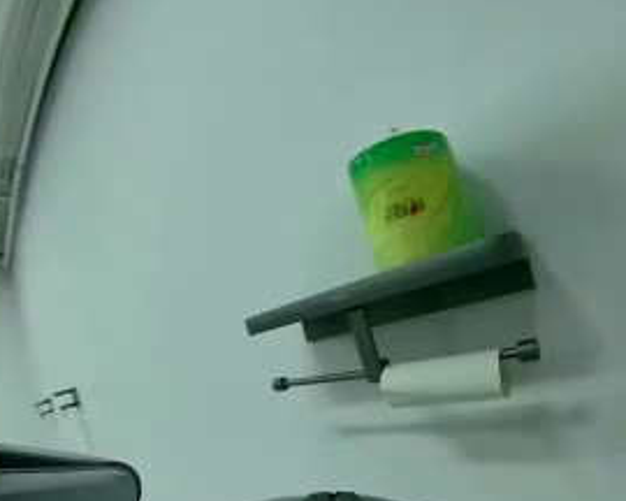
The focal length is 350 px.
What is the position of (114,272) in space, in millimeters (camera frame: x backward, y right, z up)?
(-881, -531, -46)

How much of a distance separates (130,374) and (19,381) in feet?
10.308

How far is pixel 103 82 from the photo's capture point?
958mm

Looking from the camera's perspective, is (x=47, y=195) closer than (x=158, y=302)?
No

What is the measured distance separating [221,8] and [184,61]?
12.7 centimetres

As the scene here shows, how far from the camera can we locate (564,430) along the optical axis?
23.7 cm

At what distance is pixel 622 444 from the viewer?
203mm

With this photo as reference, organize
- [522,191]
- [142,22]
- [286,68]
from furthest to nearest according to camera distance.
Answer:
[142,22] → [286,68] → [522,191]

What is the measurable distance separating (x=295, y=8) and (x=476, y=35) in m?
0.259

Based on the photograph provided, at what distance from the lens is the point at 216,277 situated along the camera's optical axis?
1.852 feet

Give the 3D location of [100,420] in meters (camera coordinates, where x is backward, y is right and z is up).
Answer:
(-1.152, -0.841, -0.630)

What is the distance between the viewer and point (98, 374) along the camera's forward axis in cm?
108.2

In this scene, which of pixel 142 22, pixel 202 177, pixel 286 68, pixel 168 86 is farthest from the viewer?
pixel 142 22

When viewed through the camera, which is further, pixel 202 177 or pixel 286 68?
pixel 202 177

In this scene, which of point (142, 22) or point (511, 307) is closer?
point (511, 307)

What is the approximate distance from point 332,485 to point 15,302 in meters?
3.958

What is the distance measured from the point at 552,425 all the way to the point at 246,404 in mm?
441

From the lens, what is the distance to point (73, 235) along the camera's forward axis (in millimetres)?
1173

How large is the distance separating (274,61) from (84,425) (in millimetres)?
1745

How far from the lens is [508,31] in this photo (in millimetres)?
272

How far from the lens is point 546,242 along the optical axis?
0.259 meters

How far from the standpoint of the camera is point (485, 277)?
0.955 feet

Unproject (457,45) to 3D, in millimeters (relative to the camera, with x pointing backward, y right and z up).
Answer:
(-304, 133, 200)
